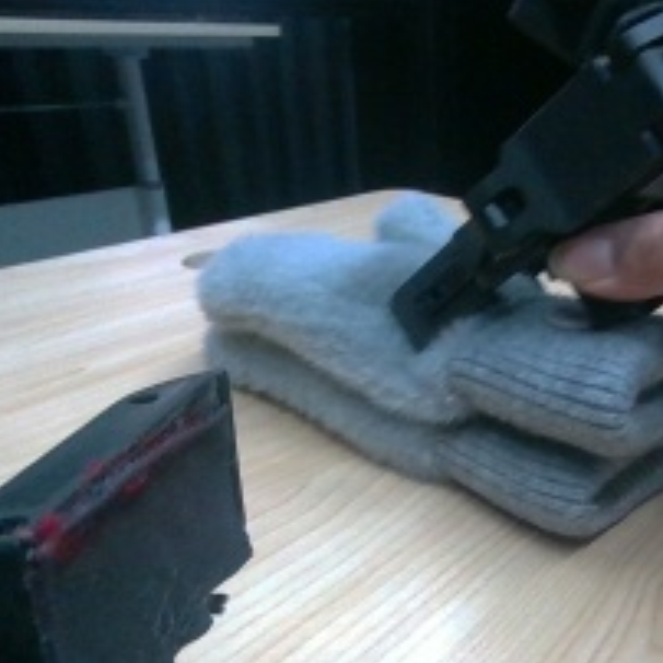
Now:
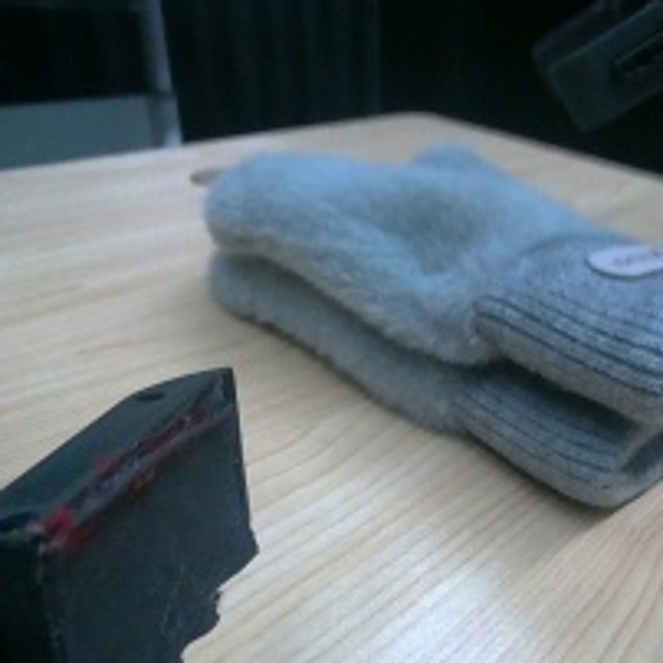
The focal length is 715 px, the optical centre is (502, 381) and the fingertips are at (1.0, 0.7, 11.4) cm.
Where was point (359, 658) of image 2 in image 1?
out of view
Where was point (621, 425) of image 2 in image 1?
[588, 460]
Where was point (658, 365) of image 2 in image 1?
[610, 401]
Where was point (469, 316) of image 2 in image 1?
[443, 375]
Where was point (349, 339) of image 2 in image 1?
[337, 402]
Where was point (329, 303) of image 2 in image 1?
[318, 371]
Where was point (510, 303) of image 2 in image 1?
[478, 361]
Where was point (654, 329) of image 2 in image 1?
[605, 370]
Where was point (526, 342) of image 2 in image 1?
[495, 395]
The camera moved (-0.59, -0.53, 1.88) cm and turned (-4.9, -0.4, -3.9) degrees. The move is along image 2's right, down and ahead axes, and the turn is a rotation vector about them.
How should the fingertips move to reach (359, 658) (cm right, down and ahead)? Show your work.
Match in image 1: out of view, so can't triangulate
Depth ≈ 16.0 cm
Right of the camera = (x − centre x) × depth / focal length = (359 − 502) × 16.0 / 715 = -3.2 cm
Down from the camera = (y − centre y) × depth / focal length = (658 − 381) × 16.0 / 715 = 6.2 cm
Offset = (right, down, depth) − fingertips = (-3.2, 6.2, 16.0) − (1.0, 0.7, 11.4) = (-4.2, 5.5, 4.6) cm
Would closing now pinch that exact spot? no
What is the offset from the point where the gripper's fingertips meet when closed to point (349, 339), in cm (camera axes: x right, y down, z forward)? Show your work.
Match in image 1: (337, 402)
Lens distortion: small
Without the rotation = (337, 402) rotated by (4.9, 0.4, 3.9) degrees = (343, 330)
Disparity in y = 330 − 339 = -9 px, too small to triangulate
Depth ≈ 25.4 cm
Right of the camera = (x − centre x) × depth / focal length = (349 − 502) × 25.4 / 715 = -5.4 cm
Down from the camera = (y − centre y) × depth / focal length = (339 − 381) × 25.4 / 715 = -1.5 cm
Offset = (right, down, depth) − fingertips = (-5.4, -1.5, 25.4) − (1.0, 0.7, 11.4) = (-6.4, -2.2, 14.0) cm
Would closing now pinch that exact spot? no
